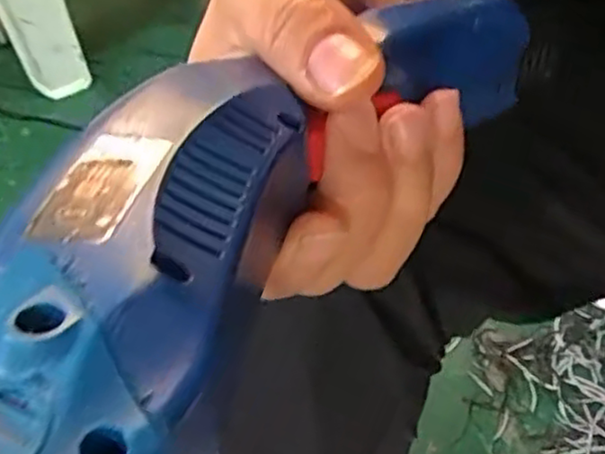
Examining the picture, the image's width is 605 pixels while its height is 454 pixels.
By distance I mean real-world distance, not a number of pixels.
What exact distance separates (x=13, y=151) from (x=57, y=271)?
88.5 cm

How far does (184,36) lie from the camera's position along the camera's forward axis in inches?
41.16

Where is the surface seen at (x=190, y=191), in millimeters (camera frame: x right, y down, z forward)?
(-19, -6, 122)

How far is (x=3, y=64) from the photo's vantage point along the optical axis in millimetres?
1025

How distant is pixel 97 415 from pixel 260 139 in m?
0.069

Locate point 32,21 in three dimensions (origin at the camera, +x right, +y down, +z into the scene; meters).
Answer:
(-0.321, -0.249, 0.875)

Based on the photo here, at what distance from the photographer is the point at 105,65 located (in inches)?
38.39

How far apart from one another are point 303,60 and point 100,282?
7.8 centimetres

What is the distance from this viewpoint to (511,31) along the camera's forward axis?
0.680 ft

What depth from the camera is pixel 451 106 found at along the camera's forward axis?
0.185 m

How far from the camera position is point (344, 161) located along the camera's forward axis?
0.167 metres

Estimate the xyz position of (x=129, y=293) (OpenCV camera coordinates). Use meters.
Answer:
(-0.023, 0.009, 0.100)

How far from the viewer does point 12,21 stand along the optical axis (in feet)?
2.920

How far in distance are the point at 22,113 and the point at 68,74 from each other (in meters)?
0.078

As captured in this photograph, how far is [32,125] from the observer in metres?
0.945

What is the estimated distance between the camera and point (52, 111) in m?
0.966
